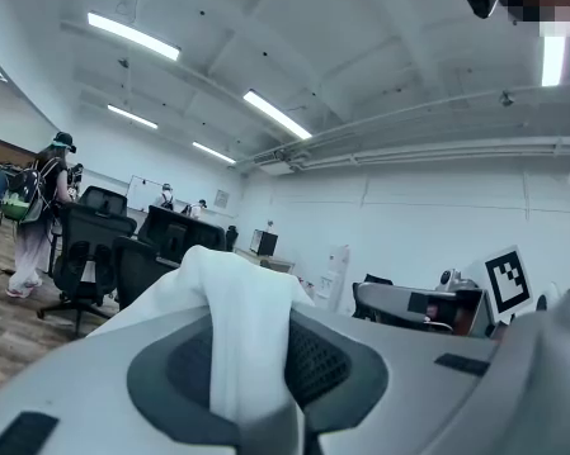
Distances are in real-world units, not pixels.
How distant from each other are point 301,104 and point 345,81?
1017 mm

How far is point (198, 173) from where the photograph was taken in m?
5.696

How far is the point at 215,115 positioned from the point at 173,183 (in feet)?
8.376

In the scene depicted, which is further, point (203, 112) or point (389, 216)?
point (203, 112)

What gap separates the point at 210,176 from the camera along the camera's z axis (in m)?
5.984

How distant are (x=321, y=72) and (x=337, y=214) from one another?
274.8 centimetres

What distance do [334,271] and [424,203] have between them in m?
1.954

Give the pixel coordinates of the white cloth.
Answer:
(243, 342)

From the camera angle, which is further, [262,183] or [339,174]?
[262,183]

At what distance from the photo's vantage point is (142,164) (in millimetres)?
4487

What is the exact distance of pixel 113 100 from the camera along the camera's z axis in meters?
3.138

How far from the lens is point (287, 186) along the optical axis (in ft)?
17.342

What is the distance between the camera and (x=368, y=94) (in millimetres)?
2922

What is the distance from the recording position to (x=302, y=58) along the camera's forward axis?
238.7 cm

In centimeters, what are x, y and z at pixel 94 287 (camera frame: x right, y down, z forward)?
(-151.1, 55.0, 108.8)

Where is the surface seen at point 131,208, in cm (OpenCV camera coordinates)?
(-444.5, -46.2, 447.7)

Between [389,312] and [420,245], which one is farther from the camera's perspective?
[420,245]

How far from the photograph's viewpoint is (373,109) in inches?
126.46
